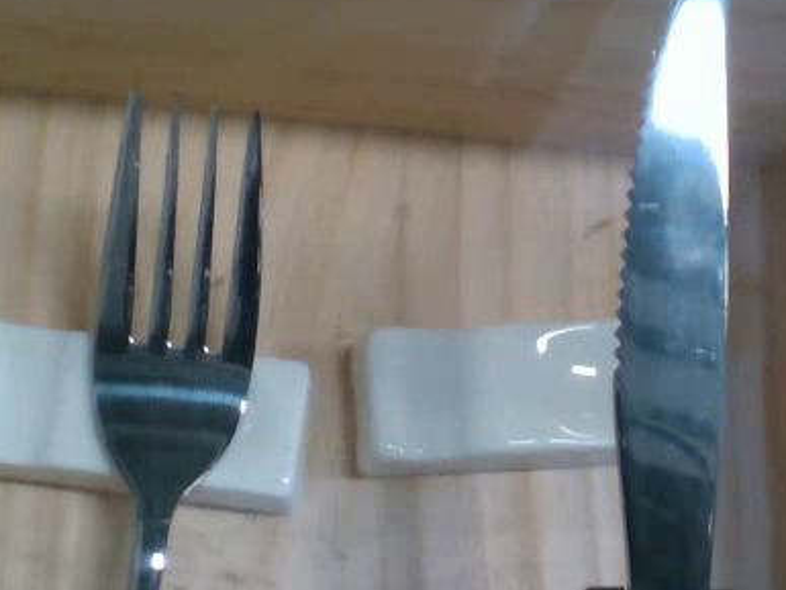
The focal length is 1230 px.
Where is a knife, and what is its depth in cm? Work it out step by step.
Location: (676, 376)
Opposite edges: (620, 316), (726, 318)
Span in the image = √((726 − 620)² + (318 − 316)²) = 106 px
Physical span ≈ 1.4 cm
Depth = focal length × physical span ÷ span in the image = 1230 × 1.4 ÷ 106 = 16.2 cm
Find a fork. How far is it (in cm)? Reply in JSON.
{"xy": [176, 419], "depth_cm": 25.9}
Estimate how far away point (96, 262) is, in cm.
28.5
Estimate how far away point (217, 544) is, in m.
0.274
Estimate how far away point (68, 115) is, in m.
0.292
